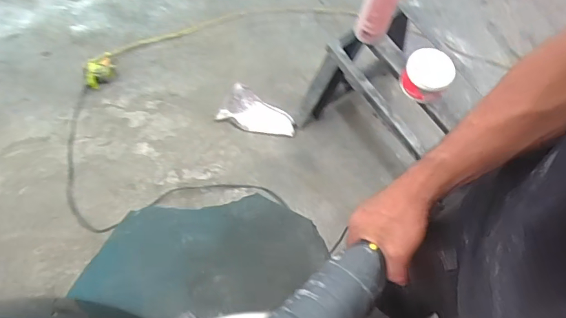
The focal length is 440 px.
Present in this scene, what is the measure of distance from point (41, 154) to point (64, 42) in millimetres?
355

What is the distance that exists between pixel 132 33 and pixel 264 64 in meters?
0.42

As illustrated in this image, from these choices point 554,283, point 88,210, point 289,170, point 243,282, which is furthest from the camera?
point 289,170

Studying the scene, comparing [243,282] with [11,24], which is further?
[11,24]

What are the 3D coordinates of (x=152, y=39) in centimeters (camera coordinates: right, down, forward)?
(-40.8, -37.5, 137.5)

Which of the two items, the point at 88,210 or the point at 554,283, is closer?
the point at 554,283

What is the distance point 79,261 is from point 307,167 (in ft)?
2.20

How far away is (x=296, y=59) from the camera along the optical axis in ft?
4.75

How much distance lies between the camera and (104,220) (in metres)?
1.18

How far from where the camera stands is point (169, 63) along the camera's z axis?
1.36m

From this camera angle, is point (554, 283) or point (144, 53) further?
point (144, 53)

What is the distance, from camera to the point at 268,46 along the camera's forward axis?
1.45m

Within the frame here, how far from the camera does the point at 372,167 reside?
53.93 inches

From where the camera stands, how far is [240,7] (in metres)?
1.45

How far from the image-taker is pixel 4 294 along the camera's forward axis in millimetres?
1056

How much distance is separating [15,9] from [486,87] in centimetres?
149.9

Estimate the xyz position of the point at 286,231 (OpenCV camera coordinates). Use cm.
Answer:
(0.6, 12.1, 74.1)

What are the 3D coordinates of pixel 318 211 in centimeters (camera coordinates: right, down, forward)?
(10.4, 15.3, 129.5)

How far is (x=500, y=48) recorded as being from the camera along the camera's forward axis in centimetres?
148.2

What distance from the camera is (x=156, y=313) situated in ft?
2.15

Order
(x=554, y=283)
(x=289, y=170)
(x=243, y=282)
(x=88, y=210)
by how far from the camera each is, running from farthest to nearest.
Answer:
(x=289, y=170) > (x=88, y=210) > (x=243, y=282) > (x=554, y=283)

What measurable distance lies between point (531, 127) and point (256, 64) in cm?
110.1

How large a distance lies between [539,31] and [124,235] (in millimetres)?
1558
